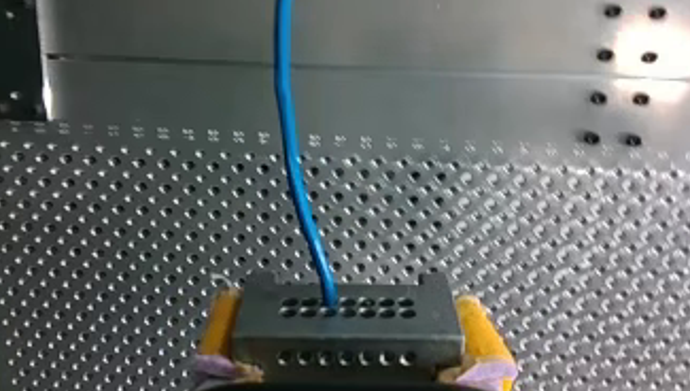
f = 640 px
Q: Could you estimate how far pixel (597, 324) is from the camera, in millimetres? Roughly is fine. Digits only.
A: 519
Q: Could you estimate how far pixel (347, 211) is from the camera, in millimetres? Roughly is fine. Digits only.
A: 511
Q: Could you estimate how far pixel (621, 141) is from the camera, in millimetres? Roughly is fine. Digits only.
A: 477
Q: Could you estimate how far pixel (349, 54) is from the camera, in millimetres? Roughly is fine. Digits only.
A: 475
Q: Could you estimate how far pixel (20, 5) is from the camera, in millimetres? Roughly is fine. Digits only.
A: 479
